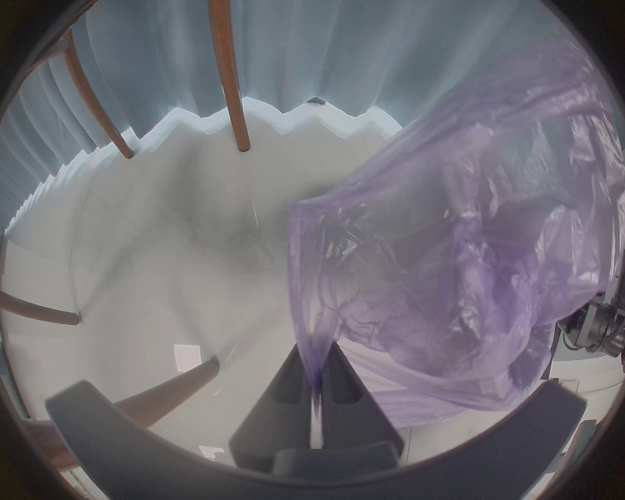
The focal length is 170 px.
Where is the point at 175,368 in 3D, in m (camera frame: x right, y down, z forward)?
(-0.221, 0.191, 0.191)

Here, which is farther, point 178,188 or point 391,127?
point 391,127

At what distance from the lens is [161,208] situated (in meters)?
0.264

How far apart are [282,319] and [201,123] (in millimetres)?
533

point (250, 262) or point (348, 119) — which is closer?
point (250, 262)

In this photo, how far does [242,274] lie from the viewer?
0.845 feet

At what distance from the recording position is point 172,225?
0.853 ft

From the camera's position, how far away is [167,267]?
0.238m

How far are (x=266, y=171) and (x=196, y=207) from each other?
15.7 cm

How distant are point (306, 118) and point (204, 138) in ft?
0.902

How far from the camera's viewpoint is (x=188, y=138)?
0.321 meters

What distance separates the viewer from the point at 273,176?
320 millimetres

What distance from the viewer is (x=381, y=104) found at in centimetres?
39.5

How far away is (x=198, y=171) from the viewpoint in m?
0.299

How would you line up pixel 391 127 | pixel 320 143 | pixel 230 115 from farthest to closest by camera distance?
pixel 391 127 → pixel 320 143 → pixel 230 115

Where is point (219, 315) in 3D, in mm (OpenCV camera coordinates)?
(-143, 100, 232)

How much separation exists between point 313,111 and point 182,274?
0.531 meters

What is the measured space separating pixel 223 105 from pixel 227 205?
0.292m

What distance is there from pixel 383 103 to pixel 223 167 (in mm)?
496

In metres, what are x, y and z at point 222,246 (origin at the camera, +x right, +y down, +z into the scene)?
(-0.153, -0.008, 0.266)

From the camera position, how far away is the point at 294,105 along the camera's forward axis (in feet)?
1.104

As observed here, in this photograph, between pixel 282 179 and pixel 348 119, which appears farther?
pixel 348 119

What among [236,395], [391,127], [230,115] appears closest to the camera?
[236,395]
